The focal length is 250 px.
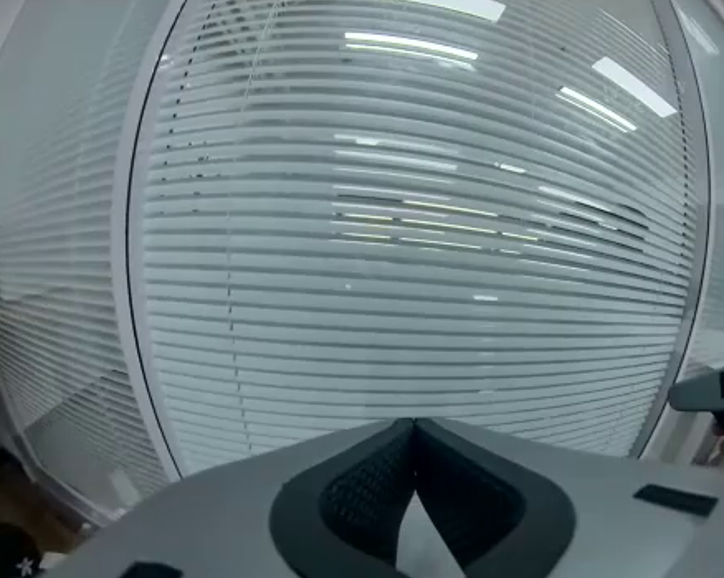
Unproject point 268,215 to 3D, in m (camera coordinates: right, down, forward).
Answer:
(-0.107, -0.083, 0.280)

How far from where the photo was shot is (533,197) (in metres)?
0.26

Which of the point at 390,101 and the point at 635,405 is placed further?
the point at 635,405

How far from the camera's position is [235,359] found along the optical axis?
315 millimetres

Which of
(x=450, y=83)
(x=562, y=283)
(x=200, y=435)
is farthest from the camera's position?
(x=200, y=435)

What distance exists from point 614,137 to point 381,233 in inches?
14.90

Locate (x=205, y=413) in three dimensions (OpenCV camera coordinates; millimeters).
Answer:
(-237, 178, 330)

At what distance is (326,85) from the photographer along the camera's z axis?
23.8 cm

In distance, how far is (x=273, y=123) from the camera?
0.25 m

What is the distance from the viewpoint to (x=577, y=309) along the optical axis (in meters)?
0.28

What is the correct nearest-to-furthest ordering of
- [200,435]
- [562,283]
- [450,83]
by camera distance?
[450,83]
[562,283]
[200,435]

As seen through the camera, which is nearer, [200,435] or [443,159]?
[443,159]

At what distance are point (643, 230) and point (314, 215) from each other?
1.667 ft

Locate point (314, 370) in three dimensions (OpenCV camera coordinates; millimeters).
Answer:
(-61, 102, 311)

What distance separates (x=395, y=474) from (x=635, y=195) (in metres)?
0.49

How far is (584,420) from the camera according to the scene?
30.1 cm

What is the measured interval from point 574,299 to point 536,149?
219 millimetres

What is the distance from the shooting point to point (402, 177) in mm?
262

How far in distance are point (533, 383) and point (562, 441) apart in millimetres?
167

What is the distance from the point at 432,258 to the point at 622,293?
33.8 centimetres

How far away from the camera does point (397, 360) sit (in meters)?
0.30

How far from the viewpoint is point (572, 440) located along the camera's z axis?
12.05 inches
